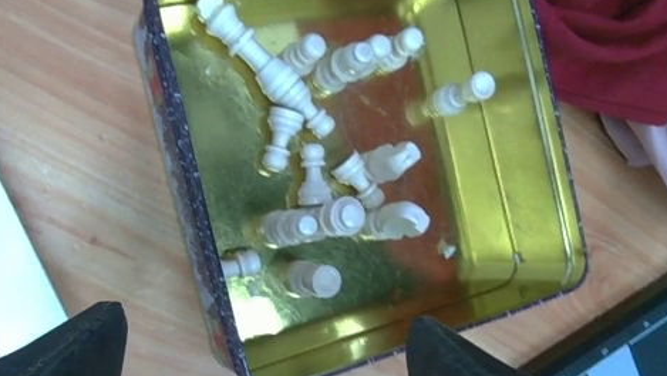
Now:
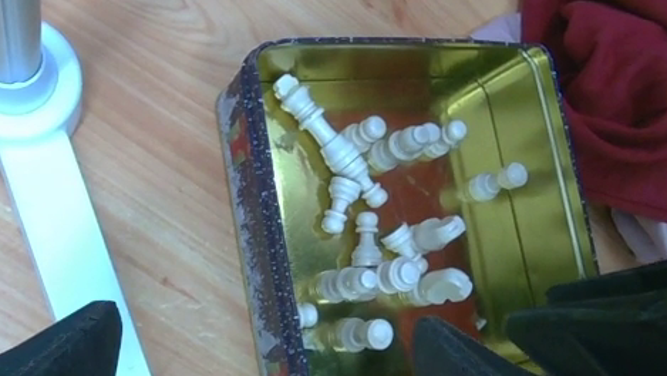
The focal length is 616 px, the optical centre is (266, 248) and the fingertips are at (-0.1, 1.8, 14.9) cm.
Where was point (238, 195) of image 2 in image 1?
[163, 140]
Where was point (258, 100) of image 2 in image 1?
[160, 35]
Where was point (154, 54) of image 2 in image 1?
out of view
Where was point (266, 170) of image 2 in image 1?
[179, 116]
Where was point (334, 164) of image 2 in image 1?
[272, 92]
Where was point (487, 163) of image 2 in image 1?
[456, 69]
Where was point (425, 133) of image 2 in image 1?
[369, 49]
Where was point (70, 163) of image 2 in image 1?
out of view
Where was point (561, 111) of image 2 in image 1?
[531, 7]
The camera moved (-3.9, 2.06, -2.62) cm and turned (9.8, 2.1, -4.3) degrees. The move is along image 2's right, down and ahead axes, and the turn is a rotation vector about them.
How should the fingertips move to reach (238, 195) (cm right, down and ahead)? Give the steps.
Match in image 1: (163, 140)
Lens distortion: small
Corrected for the turn = (163, 140) rotated by (-9.8, -2.1, 4.3) degrees = (146, 238)
Parallax in x = 146 - 238 = -92 px
Pixels from centre = 146 - 266 = -120 px
Depth = (focal length × move right - pixels from centre × move ahead) / parallax = (616 × (-3.9) - (-120) × (-2.62)) / (-92) = (-2402.4 - 314.4) / (-92) = -2716.8 / (-92) = 29.5 cm
Right of the camera = (x - centre x) × depth / focal length = (238 - 266) × 29.5 / 616 = -1.3 cm
Down from the camera = (y - centre y) × depth / focal length = (195 - 248) × 29.5 / 616 = -2.5 cm
Offset = (right, down, depth) - fingertips = (-1.3, -2.5, 29.5) - (-0.1, 1.8, 14.9) = (-1.2, -4.3, 14.6) cm
Is that point where the fingertips would close? no
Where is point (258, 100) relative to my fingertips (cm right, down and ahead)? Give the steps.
Match in image 1: (160, 35)
Lens distortion: small
Corrected for the turn = (160, 35) rotated by (-9.8, -2.1, 4.3) degrees = (154, 139)
Parallax in x = 154 - 258 = -104 px
Pixels from centre = 154 - 266 = -112 px
Depth = (focal length × move right - pixels from centre × move ahead) / parallax = (616 × (-3.9) - (-112) × (-2.62)) / (-104) = (-2402.4 - 293.44) / (-104) = -2695.84 / (-104) = 25.9 cm
Right of the camera = (x - centre x) × depth / focal length = (258 - 266) × 25.9 / 616 = -0.3 cm
Down from the camera = (y - centre y) × depth / focal length = (100 - 248) × 25.9 / 616 = -6.2 cm
Offset = (right, down, depth) - fingertips = (-0.3, -6.2, 25.9) - (-0.1, 1.8, 14.9) = (-0.2, -8.0, 11.0) cm
Is that point where the fingertips would close? no
